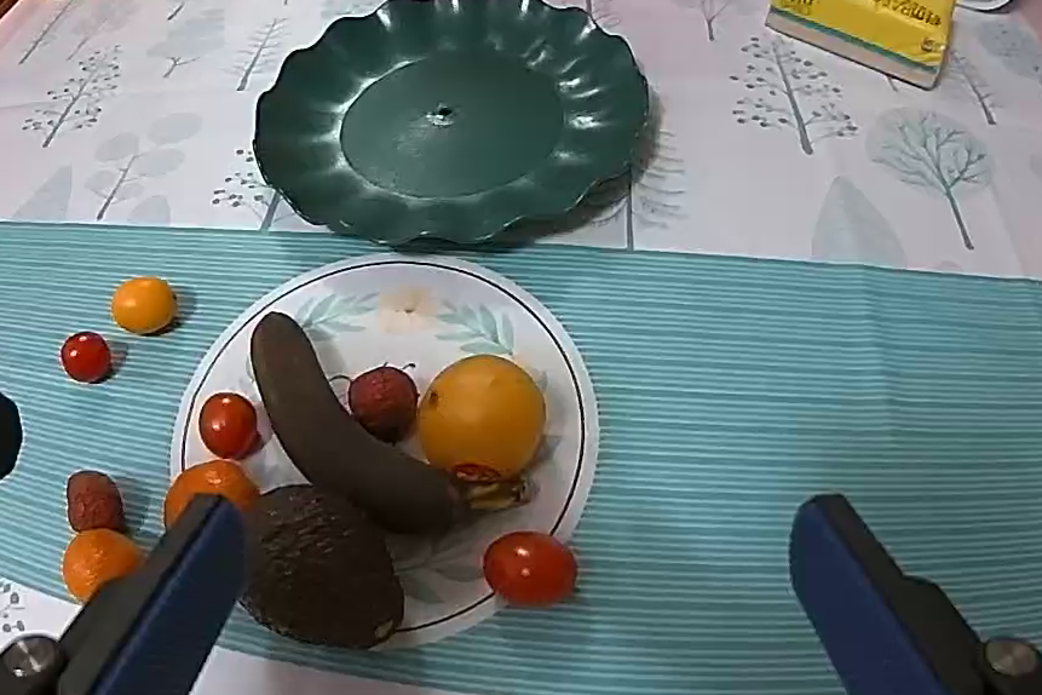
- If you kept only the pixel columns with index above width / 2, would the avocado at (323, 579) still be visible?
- No.
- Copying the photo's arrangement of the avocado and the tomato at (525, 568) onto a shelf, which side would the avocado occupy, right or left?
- Left.
